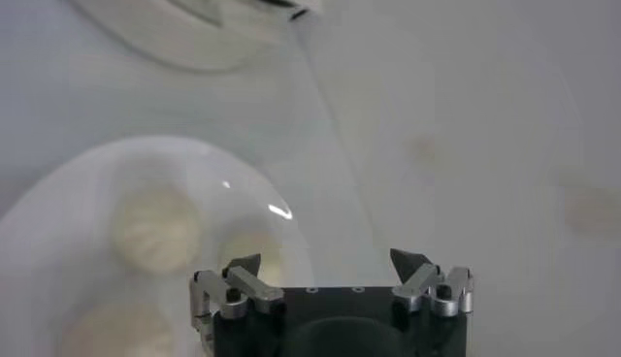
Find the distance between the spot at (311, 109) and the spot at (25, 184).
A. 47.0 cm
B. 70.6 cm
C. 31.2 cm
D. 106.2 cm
A. 47.0 cm
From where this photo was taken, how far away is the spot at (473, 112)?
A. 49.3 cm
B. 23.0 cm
A. 49.3 cm
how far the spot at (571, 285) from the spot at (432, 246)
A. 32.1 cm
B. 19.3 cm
B. 19.3 cm
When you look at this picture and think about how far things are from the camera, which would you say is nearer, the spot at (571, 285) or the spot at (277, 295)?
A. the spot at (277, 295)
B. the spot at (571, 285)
A. the spot at (277, 295)
